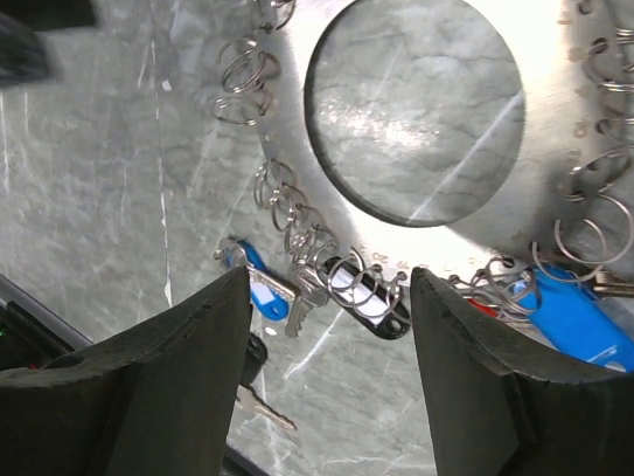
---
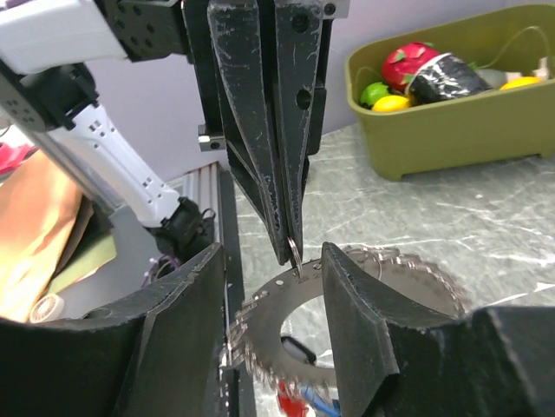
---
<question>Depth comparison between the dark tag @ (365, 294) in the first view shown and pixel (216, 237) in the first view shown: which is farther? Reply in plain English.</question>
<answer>Between the dark tag @ (365, 294) in the first view shown and pixel (216, 237) in the first view shown, the one lying at greater depth is pixel (216, 237) in the first view shown.</answer>
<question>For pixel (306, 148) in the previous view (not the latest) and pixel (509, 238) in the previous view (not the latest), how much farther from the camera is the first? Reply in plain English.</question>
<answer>The depth gap between pixel (509, 238) in the previous view (not the latest) and the farther pixel (306, 148) in the previous view (not the latest) is 3.6 cm.</answer>
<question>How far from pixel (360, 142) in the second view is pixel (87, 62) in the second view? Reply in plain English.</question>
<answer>Measured point to point, pixel (87, 62) in the second view and pixel (360, 142) in the second view are 58.6 cm apart.</answer>
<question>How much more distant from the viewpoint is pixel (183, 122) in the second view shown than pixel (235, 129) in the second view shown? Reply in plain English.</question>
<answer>Along the depth axis, pixel (183, 122) in the second view shown lies beyond pixel (235, 129) in the second view shown by 59.7 cm.</answer>
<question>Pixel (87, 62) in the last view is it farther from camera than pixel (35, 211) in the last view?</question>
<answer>No.</answer>
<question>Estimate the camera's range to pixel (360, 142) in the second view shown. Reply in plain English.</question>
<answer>By my estimate, pixel (360, 142) in the second view shown is 76.8 cm from the camera.</answer>
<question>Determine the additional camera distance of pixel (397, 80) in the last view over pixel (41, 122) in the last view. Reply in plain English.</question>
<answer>The offset in depth of pixel (397, 80) in the last view relative to pixel (41, 122) in the last view is 27.0 cm.</answer>
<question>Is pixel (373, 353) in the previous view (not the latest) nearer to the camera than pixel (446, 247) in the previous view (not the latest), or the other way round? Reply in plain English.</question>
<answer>Comparing pixel (446, 247) in the previous view (not the latest) and pixel (373, 353) in the previous view (not the latest), the smaller distance from the camera belongs to pixel (446, 247) in the previous view (not the latest).</answer>
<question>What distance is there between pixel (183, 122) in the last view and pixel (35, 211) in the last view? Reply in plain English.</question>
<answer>distance from pixel (183, 122) in the last view to pixel (35, 211) in the last view is roughly 44.6 cm</answer>
